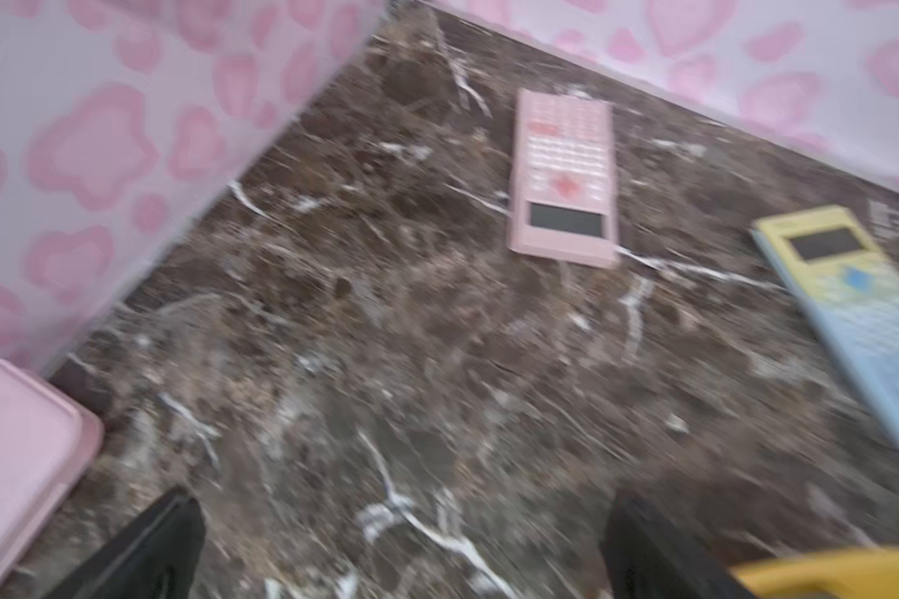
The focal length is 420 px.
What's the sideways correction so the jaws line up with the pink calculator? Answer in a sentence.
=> I'd say 0.132 m to the right.
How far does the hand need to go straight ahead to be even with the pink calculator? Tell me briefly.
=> 0.283 m or so.
